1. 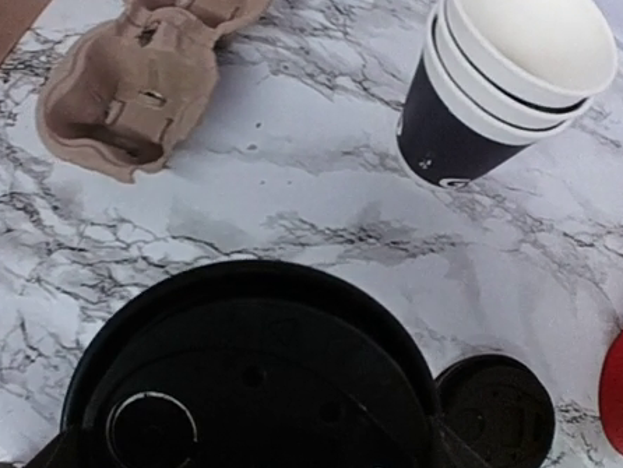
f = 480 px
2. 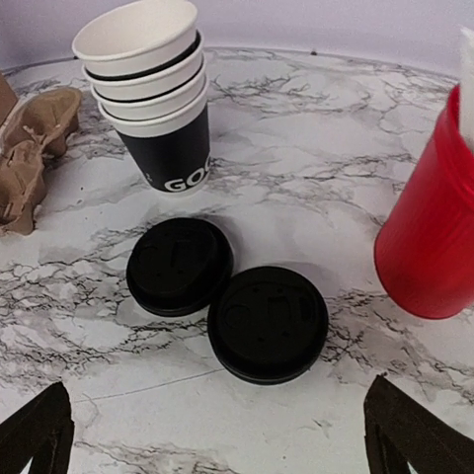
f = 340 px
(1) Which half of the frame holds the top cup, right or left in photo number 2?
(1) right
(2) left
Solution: 2
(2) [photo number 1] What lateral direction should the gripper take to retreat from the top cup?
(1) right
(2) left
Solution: 2
